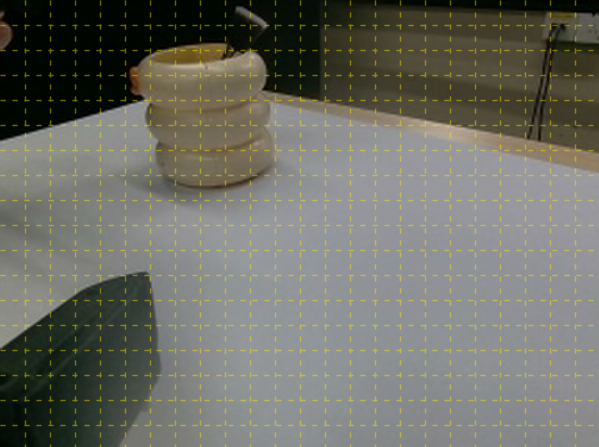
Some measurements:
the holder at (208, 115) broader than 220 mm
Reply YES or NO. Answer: NO
